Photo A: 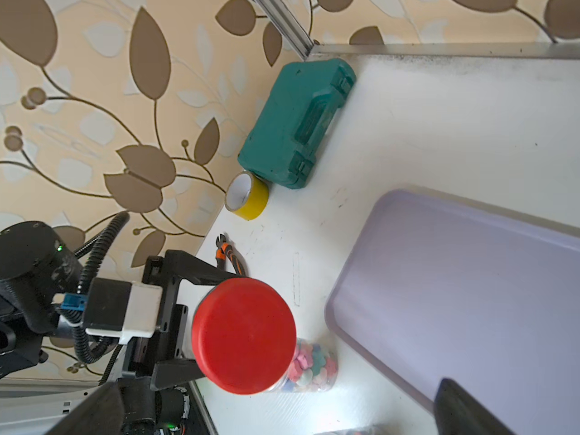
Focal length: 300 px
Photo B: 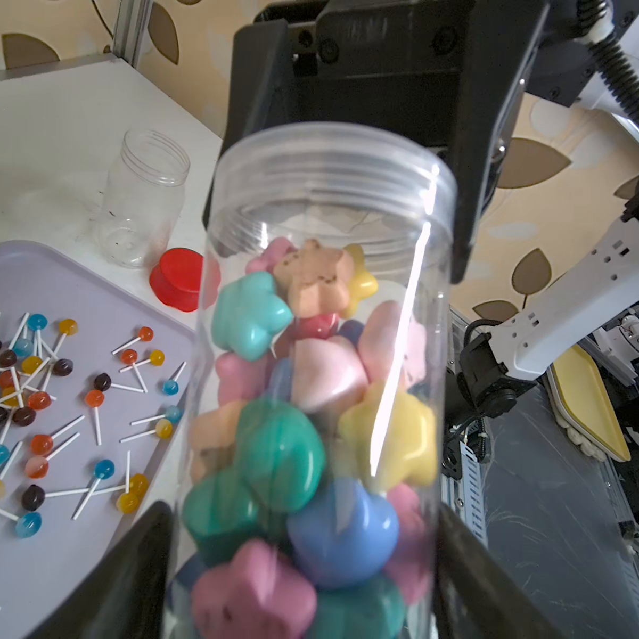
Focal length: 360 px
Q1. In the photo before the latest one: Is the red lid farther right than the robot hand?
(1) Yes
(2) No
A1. 2

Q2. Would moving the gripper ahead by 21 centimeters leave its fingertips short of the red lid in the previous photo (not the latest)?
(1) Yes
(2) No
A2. 2

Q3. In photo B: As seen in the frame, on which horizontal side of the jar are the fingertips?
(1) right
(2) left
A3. 1

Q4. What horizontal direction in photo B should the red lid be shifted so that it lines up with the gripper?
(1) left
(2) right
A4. 2

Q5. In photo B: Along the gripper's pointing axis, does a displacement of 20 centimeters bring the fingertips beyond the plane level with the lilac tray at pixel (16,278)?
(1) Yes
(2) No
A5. 2

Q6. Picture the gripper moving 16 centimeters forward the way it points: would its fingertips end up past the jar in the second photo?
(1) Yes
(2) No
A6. 2

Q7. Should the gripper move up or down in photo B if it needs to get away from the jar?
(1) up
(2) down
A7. 2

